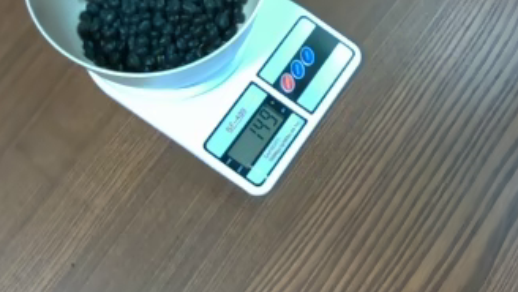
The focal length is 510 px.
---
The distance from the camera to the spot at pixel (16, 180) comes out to 16.4 in.
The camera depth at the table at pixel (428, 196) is 16.1 in.
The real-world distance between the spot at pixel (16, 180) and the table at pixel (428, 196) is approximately 13.1 in.
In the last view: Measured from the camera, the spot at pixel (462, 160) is 16.4 in away.
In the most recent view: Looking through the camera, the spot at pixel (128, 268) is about 15.6 in away.
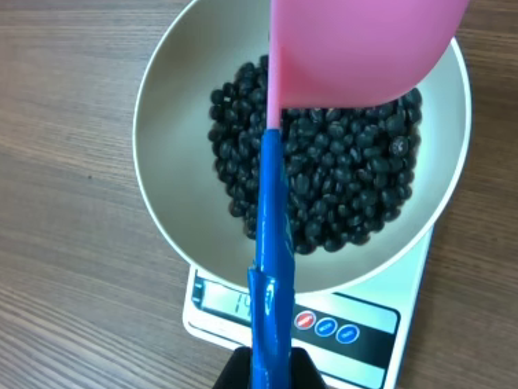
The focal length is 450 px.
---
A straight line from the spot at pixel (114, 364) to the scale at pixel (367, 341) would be 8.3 in long.
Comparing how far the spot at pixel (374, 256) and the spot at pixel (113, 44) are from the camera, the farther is the spot at pixel (113, 44).
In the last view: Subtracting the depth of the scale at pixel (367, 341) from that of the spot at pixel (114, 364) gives 3.6 in.
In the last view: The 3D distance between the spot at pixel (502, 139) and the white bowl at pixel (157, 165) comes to 8.2 in.
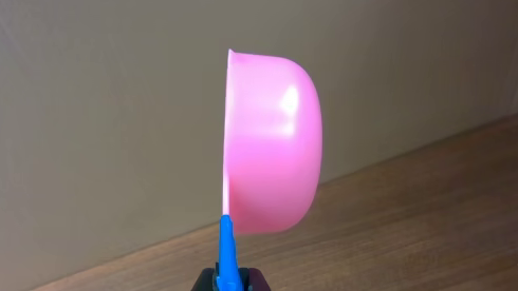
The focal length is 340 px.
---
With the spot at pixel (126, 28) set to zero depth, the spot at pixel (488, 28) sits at 6.5 in.
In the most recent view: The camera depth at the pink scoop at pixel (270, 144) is 4.4 in.
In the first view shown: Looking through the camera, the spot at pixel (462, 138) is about 16.6 in away.
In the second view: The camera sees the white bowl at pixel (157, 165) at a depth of 9.9 in.
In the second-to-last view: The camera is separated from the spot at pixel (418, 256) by 10.3 in.
